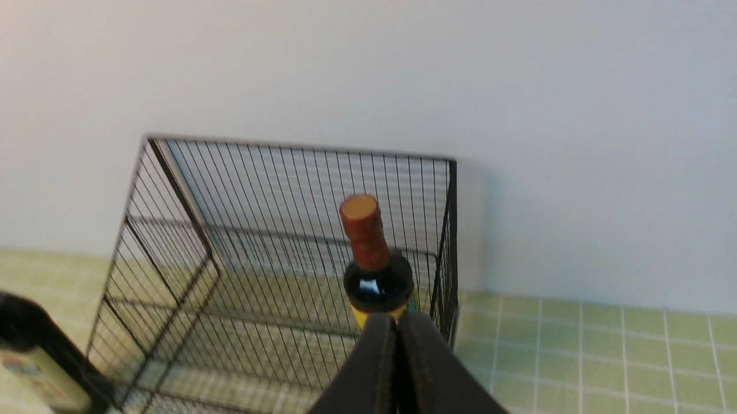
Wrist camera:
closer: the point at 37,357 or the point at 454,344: the point at 37,357
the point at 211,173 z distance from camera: 0.656 m
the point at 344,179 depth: 0.606 m
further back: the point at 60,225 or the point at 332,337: the point at 60,225
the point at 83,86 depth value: 0.596 m
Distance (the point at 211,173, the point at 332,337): 0.262 m
